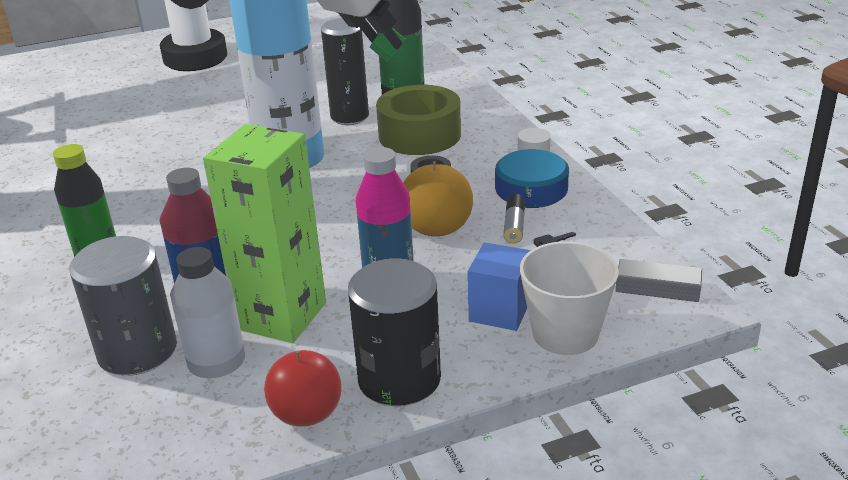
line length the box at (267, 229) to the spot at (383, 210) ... 11.7 cm
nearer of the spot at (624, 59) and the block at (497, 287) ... the block at (497, 287)
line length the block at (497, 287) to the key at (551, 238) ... 16.4 cm
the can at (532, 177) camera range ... 105.6 cm
